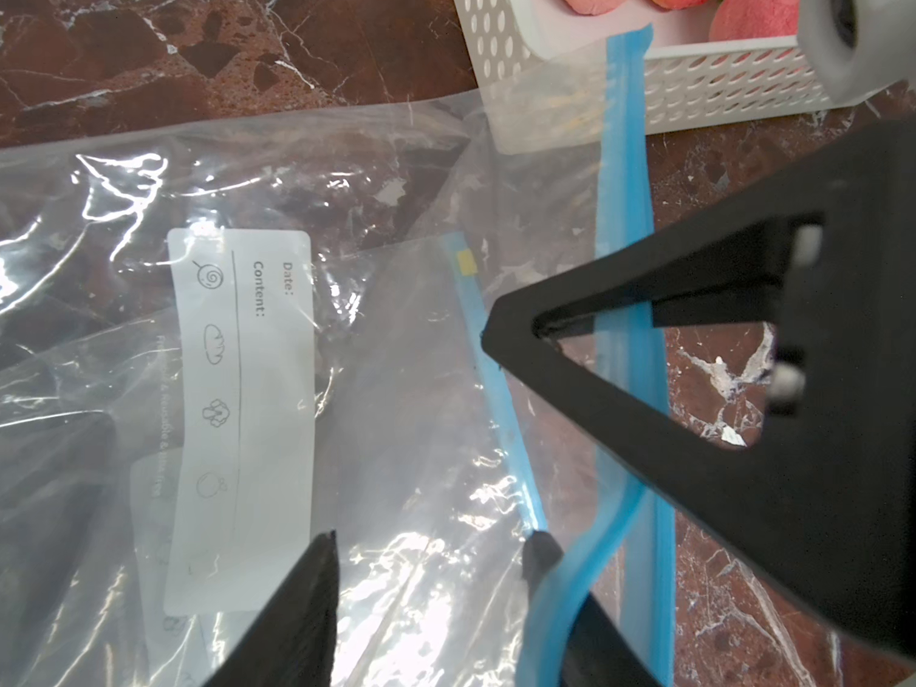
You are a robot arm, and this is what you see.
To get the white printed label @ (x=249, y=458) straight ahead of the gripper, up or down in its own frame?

In gripper coordinates, pointing straight at the white printed label @ (x=249, y=458) requires the gripper to move down.

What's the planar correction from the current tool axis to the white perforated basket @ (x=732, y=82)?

Move 6.8 inches to the right and 3.8 inches up.

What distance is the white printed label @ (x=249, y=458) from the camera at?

Maybe 7.9 inches.

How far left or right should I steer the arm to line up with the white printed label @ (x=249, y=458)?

Best guess: 3.5 inches to the left.

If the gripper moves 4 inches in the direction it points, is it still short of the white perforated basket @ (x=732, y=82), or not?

yes

